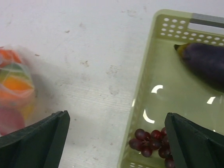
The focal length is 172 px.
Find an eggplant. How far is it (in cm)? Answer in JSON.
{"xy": [216, 67], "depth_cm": 29.3}
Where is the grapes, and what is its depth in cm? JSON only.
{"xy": [152, 141], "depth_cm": 30.7}
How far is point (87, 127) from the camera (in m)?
0.366
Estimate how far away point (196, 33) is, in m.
0.330
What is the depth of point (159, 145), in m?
0.303
